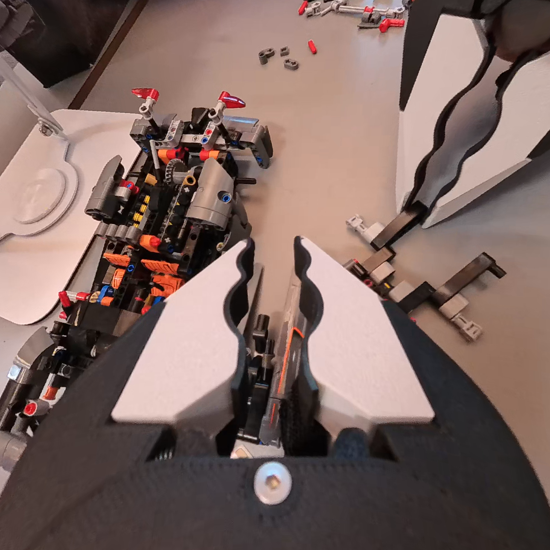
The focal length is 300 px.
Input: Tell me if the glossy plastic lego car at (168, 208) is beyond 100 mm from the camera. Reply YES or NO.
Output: YES.
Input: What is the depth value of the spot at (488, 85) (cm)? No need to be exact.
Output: Roughly 22 cm.
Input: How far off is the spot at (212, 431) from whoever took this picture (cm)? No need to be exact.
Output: 7 cm or so.
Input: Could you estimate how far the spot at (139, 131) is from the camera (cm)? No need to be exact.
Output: About 25 cm from the camera.
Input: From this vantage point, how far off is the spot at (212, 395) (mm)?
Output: About 67 mm from the camera.
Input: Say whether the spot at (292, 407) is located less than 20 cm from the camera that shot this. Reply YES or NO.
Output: YES.
